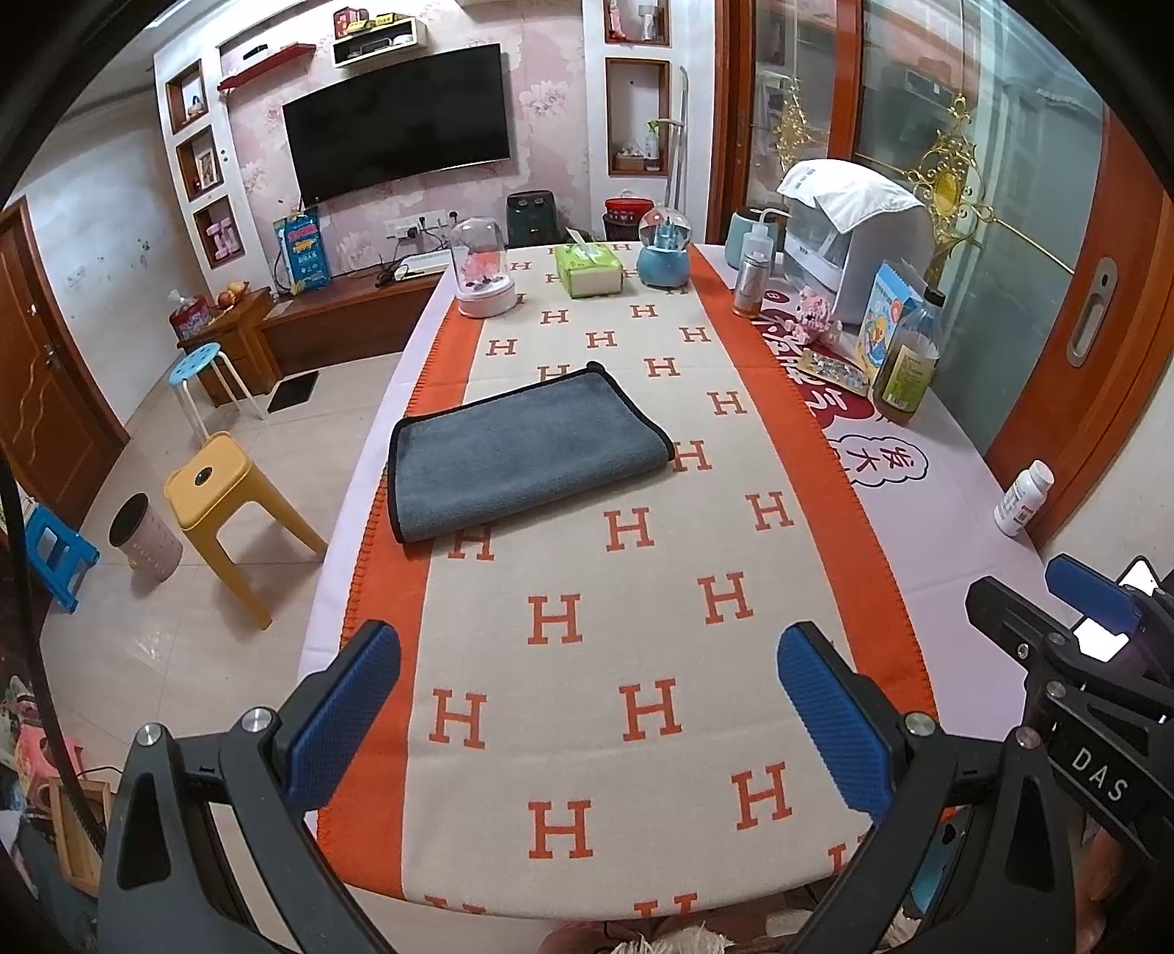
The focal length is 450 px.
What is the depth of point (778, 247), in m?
0.814
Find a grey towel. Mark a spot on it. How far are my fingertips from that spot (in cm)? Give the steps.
Where the fingertips would meet: pixel (583, 615), depth: about 13.1 cm
Grey towel: pixel (525, 448), depth: about 47.8 cm
Forward = object depth - fingertip depth = 47.8 - 13.1 = 34.7 cm
Right of the fingertips: about -6.2 cm
Down from the fingertips: about -8.7 cm
Total distance = sqrt(forward^2 + right^2 + down^2) = sqrt(34.7^2 + (-6.2)^2 + (-8.7)^2) = 36.3 cm
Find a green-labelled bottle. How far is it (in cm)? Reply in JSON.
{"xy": [907, 371], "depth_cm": 46.5}
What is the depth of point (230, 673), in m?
1.017
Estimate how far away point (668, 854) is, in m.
0.240
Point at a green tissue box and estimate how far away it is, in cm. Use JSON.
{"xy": [588, 268], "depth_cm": 70.5}
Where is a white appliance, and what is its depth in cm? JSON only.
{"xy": [852, 235], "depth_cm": 54.8}
